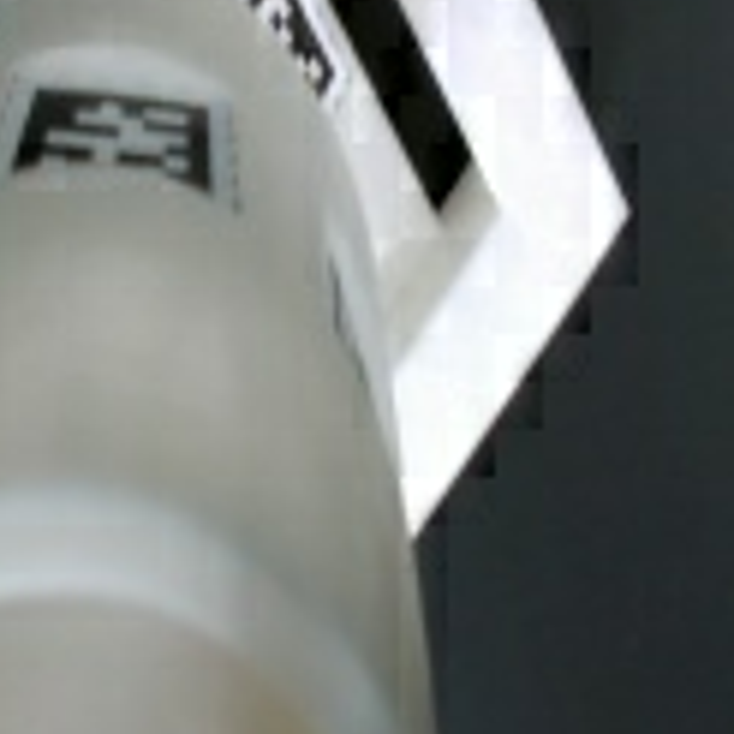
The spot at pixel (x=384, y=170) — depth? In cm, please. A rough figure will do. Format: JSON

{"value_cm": 22}

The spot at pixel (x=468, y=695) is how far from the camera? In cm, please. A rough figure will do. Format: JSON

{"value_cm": 26}

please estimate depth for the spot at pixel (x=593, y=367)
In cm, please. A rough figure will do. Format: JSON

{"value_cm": 24}

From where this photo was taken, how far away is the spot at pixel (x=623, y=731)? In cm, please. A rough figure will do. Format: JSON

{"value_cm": 26}

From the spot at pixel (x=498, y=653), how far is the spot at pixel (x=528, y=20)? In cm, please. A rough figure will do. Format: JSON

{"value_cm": 10}

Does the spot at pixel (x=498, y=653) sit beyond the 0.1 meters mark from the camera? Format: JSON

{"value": true}

